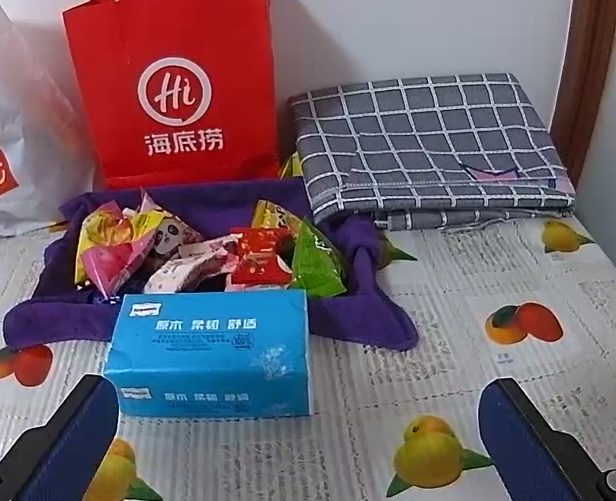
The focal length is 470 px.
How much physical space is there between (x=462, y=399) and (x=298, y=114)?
1.356 feet

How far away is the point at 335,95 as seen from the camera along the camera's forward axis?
0.619 meters

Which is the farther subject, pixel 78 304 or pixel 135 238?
pixel 135 238

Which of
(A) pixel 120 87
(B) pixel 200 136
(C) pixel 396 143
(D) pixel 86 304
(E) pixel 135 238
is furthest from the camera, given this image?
(C) pixel 396 143

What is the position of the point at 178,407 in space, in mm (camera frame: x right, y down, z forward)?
(-99, 121, 340)

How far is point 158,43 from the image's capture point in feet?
1.490

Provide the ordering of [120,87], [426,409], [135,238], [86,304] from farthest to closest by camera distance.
[120,87]
[135,238]
[86,304]
[426,409]

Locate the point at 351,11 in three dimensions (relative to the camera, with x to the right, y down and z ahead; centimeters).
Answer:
(5.9, -31.6, 56.5)

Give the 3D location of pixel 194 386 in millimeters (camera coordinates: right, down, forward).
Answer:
(-82, 99, 325)

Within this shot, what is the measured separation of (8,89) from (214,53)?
0.243 meters

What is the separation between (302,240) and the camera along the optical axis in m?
0.431

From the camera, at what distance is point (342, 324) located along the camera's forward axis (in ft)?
1.325

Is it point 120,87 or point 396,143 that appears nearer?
point 120,87

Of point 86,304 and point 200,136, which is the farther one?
point 200,136

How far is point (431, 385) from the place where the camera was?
36.8 centimetres

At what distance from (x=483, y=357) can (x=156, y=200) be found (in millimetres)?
412

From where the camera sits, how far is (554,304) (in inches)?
16.90

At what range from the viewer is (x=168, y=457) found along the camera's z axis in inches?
12.63

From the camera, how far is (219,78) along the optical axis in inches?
19.26

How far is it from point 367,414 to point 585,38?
61.1cm

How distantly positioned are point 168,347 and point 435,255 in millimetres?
300

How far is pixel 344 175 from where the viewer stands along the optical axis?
20.47 inches

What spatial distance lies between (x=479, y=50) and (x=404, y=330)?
1.474 feet
